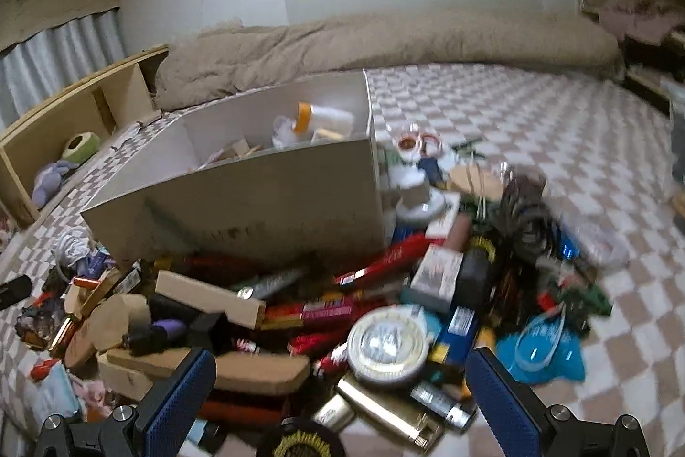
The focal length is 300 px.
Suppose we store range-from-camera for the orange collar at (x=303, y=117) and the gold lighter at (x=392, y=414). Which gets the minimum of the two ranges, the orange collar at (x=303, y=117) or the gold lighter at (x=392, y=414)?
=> The gold lighter.
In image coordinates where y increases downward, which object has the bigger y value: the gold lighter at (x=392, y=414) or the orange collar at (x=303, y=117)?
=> The gold lighter.
